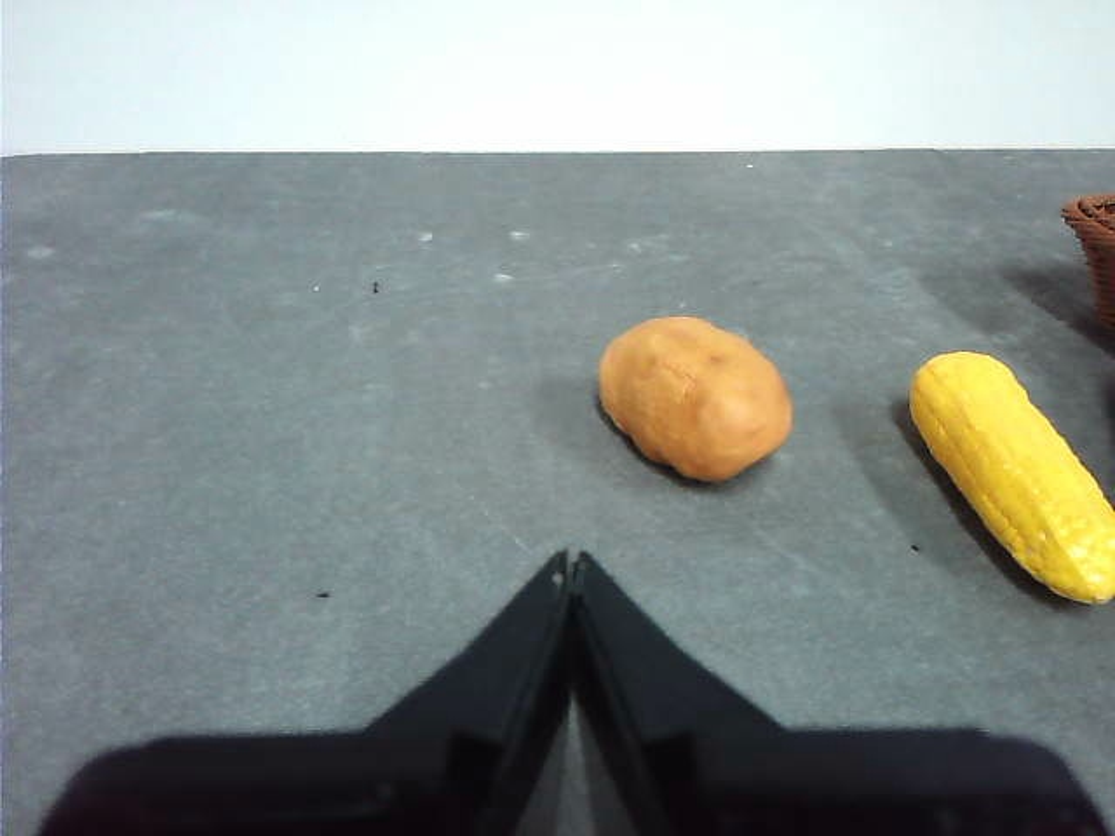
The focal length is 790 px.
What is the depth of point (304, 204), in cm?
58.2
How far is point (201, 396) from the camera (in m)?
0.369
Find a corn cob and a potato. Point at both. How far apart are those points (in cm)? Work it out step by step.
Corn cob: pixel (1014, 472), depth ≈ 28.8 cm
Potato: pixel (696, 397), depth ≈ 30.0 cm
Offset in the image plane ≈ 11.6 cm
Depth offset = 30.0 - 28.8 = 1.2 cm
Total distance = √(offset in the image plane² + depth offset²) = √(11.6² + 1.2²) = 11.7 cm
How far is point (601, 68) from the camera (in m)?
0.688
